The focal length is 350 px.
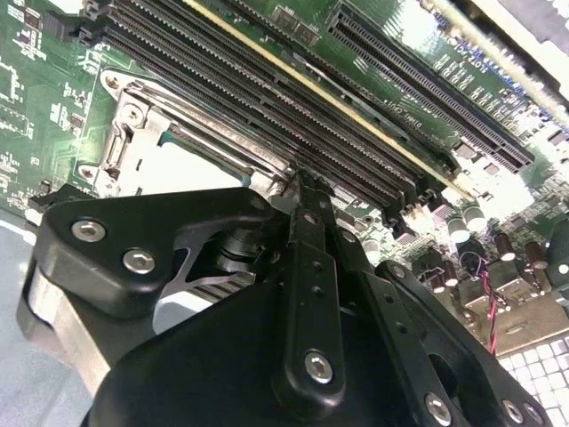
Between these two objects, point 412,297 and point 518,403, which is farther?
point 412,297

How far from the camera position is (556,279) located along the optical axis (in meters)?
0.159

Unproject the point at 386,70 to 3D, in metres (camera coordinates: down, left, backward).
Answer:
(-0.046, -0.034, -0.114)

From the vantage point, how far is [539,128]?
0.423 ft

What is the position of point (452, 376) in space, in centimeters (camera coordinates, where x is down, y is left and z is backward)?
(4.2, -4.4, -9.0)

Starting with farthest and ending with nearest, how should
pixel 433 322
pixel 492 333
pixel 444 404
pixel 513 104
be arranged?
pixel 492 333
pixel 513 104
pixel 433 322
pixel 444 404

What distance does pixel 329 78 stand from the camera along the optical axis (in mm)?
125

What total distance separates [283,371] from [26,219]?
0.692ft

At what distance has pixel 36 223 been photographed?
0.581 feet

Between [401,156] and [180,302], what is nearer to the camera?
[401,156]

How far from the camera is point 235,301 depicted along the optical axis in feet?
0.252

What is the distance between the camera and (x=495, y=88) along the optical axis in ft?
0.399

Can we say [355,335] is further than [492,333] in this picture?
No

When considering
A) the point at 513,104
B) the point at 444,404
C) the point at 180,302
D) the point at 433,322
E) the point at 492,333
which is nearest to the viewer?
the point at 444,404

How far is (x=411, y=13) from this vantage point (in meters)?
0.110

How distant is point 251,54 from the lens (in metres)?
0.123

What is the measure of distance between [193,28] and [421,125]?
9.0cm

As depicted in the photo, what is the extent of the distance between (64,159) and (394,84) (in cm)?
15.4

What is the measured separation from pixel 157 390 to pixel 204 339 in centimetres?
1.3

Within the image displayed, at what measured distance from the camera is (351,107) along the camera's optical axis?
0.422 ft

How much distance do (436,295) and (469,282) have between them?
0.019 meters

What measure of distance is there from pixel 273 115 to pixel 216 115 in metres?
0.023

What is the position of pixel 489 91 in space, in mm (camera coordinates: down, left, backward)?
(-42, -72, -122)
